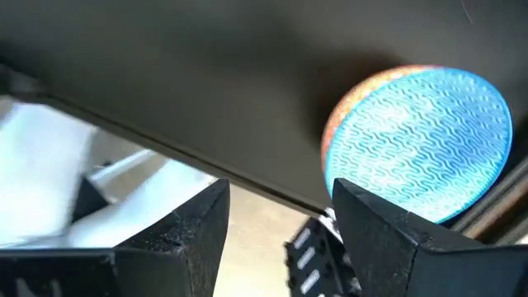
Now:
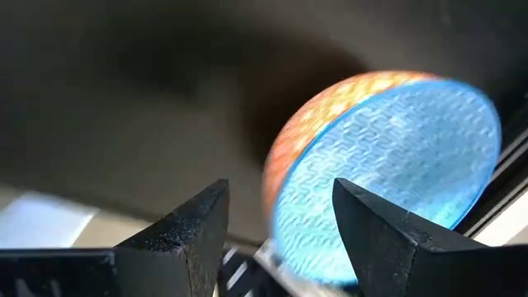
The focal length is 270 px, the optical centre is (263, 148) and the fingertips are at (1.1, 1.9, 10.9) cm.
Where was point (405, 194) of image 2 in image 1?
[444, 168]
